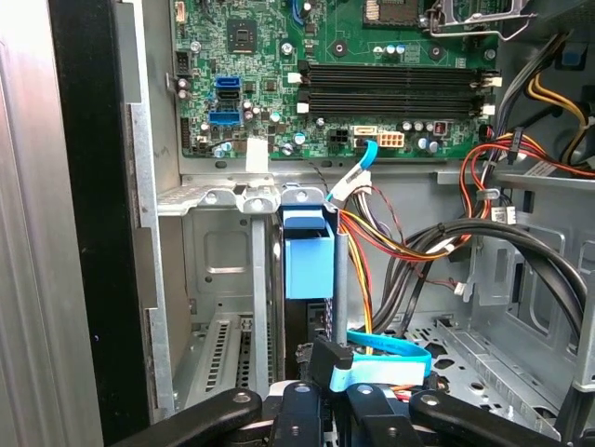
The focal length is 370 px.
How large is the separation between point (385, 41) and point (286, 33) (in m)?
0.074

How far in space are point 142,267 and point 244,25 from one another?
8.09 inches

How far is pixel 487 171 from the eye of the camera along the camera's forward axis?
0.286 m

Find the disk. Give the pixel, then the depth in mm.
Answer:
(309, 265), 156 mm

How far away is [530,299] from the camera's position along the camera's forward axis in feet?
1.038

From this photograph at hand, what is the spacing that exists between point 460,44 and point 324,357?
26.3 cm

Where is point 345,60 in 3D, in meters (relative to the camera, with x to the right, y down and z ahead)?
(0.036, -0.125, 0.275)

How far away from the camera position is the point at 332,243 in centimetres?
15.5

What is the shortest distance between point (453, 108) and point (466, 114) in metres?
0.011

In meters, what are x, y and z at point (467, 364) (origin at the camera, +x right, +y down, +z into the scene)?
(0.127, 0.102, 0.274)

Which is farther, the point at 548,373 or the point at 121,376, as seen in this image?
the point at 548,373

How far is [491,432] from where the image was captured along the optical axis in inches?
3.66

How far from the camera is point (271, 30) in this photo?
26.6cm

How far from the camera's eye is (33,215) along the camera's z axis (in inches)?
11.58

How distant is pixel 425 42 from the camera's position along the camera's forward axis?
277mm

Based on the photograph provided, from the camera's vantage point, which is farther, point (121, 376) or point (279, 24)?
point (279, 24)

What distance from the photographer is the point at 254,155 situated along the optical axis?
0.229 meters

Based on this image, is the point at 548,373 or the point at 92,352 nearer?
the point at 92,352
